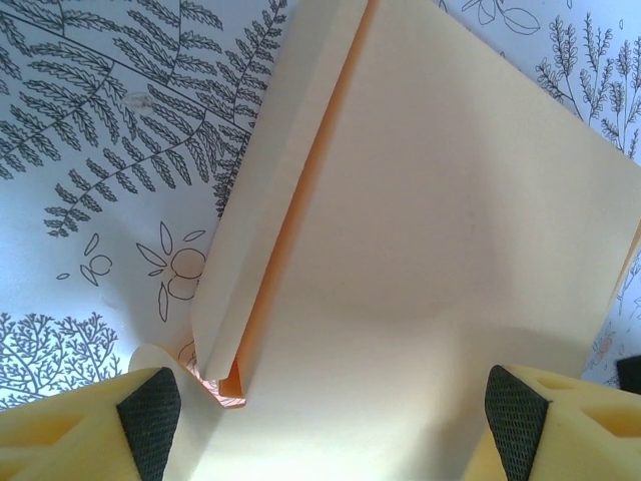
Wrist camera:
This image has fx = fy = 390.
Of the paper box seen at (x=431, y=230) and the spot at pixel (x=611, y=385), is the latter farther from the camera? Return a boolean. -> true
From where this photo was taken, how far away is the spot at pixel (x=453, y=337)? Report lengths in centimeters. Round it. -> 11 centimeters
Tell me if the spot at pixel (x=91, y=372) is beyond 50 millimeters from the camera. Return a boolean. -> true
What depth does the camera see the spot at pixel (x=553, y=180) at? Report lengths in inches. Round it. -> 5 inches
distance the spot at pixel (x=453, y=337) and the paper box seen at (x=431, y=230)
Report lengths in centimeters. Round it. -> 3 centimeters
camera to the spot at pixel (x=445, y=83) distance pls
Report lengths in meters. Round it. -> 0.09 meters
